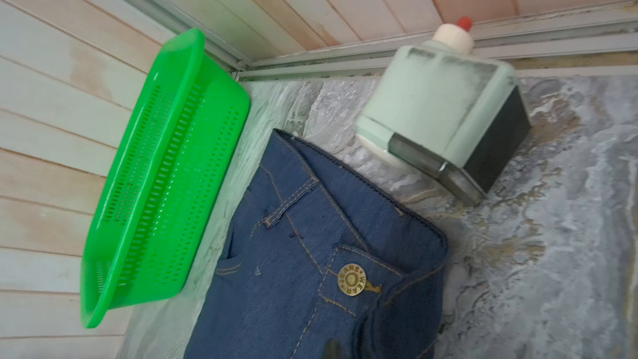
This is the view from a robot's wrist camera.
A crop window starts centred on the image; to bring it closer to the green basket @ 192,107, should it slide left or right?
left
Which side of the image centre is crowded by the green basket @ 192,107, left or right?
left
